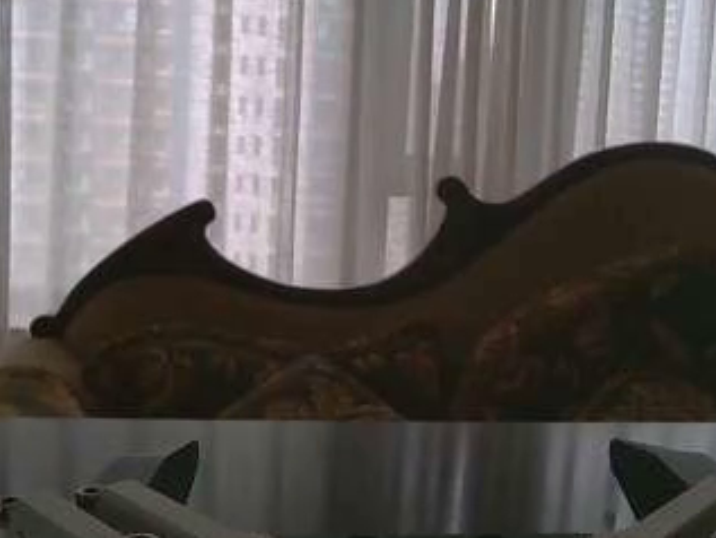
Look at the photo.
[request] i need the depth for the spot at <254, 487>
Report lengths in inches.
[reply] Approx. 22.3 in.
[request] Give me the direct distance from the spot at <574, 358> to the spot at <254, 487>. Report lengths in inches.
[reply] Approx. 50.8 in.
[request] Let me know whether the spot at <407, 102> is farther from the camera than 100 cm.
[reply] Yes.
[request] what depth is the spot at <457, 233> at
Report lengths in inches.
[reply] Approx. 78.8 in.
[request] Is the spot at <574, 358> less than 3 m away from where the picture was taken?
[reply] Yes.
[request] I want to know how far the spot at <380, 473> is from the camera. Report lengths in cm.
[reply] Approx. 60.2 cm.
